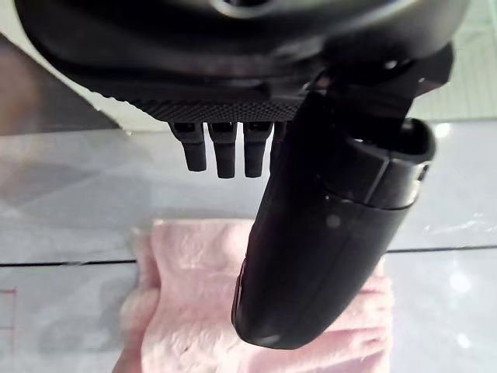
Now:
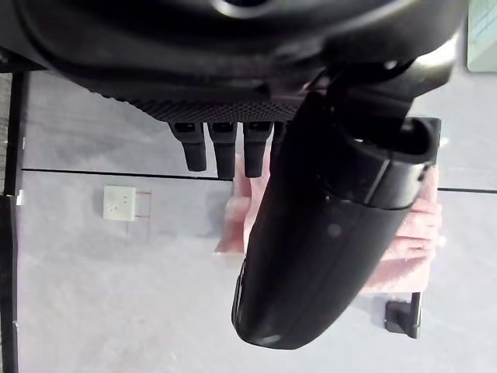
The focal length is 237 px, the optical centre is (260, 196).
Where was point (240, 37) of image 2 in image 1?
on the gripper
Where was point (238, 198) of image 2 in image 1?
[141, 292]
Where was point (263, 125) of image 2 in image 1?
on the gripper
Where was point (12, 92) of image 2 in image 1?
out of view
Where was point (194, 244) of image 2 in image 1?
[82, 363]
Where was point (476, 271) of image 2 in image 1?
[434, 346]
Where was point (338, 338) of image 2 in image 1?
out of view
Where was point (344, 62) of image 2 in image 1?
on the gripper
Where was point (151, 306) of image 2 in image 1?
out of view
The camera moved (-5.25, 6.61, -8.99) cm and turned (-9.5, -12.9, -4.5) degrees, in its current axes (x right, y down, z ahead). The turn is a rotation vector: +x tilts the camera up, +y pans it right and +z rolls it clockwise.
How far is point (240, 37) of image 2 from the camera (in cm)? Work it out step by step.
Match in image 1: it moves with the camera, so can't triangulate
Depth ≈ 4.5 cm
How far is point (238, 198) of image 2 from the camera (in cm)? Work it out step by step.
Match in image 1: (141, 292)
Lens distortion: small
Corrected for the turn = (141, 292) rotated by (9.5, 12.9, 4.5) degrees = (201, 237)
Shift in y = 237 - 198 = 39 px
Pixels from centre = 237 - 196 = 41 px
Depth = (focal length × move down - pixels from centre × move ahead) / shift = (237 × 6.61 - 41 × (-8.99)) / 39 = (1566.57 - (-368.59)) / 39 = 1935.16 / 39 = 49.6 cm
